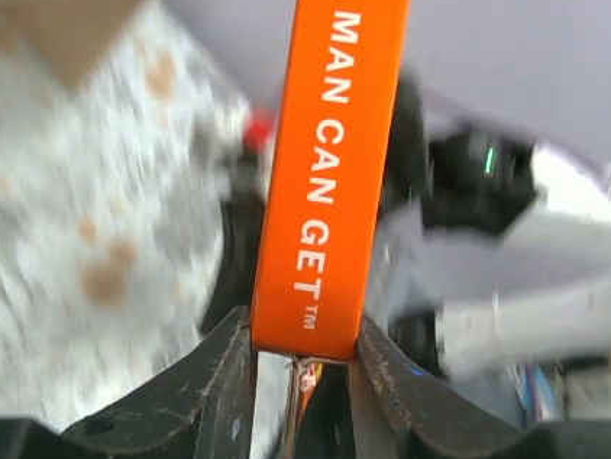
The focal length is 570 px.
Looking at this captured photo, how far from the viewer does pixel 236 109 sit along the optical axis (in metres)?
0.778

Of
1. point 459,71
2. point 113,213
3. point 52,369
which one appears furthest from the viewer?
point 459,71

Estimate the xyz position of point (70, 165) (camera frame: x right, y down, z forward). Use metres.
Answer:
(-0.228, -0.062, 0.553)

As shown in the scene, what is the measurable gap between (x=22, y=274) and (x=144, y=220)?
0.142 meters

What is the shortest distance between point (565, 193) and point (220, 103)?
0.479m

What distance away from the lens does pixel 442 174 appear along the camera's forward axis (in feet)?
1.371

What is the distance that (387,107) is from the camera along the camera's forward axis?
0.410 ft

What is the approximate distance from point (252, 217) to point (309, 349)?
0.277 m

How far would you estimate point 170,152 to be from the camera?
65.6cm

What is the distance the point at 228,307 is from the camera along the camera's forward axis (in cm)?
43.9

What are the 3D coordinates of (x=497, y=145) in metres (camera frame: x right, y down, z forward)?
(0.143, -0.062, 0.425)

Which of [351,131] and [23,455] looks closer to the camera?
[23,455]

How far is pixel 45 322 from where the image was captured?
470 millimetres

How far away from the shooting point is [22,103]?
544mm

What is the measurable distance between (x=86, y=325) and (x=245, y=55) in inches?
18.38

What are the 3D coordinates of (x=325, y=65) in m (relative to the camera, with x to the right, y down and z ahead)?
(0.004, -0.036, 0.125)

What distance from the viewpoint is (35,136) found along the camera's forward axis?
1.770 ft

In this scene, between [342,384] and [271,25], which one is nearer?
[342,384]

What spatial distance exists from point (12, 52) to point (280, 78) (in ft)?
1.174

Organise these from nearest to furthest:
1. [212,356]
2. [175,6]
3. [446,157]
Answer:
[212,356], [446,157], [175,6]

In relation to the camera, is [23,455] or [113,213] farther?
[113,213]

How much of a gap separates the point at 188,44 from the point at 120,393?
0.477 metres

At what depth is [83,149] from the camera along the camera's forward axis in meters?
0.571
